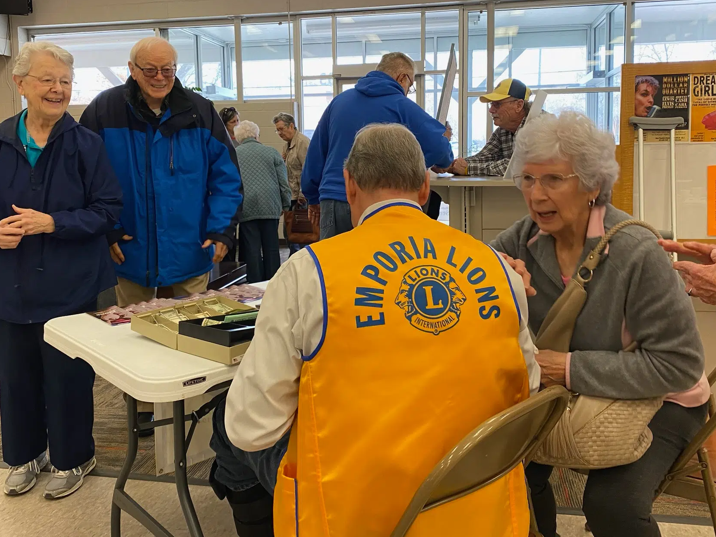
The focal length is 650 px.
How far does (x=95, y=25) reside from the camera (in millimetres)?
9234

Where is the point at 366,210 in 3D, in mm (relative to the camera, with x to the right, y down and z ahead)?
(17, -118, 1315)

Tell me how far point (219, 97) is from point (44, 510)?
7.76 meters

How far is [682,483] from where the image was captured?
1630mm

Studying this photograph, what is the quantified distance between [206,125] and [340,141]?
2.86ft

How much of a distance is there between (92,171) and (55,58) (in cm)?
40

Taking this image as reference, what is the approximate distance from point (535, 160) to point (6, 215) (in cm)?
176

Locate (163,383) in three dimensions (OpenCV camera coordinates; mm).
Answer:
(-406, 240, 1346)

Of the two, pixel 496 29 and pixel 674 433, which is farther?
pixel 496 29

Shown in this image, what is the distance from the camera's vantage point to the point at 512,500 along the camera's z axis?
4.18 feet

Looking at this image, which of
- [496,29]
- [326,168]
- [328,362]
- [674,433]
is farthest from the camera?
[496,29]

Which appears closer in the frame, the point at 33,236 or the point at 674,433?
the point at 674,433

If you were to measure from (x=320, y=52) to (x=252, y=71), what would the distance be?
1003 mm

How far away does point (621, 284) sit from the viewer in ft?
5.05

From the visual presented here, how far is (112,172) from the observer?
239 centimetres

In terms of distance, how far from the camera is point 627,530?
1.50m

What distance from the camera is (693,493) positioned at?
163cm

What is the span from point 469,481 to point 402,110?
248 cm

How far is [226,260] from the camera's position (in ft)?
14.5

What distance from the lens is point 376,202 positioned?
131 cm

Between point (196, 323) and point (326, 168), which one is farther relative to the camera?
point (326, 168)

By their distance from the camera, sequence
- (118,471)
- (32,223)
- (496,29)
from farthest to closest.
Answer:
(496,29) > (118,471) > (32,223)

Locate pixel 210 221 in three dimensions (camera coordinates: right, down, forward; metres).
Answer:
(-0.61, -0.19, 2.69)
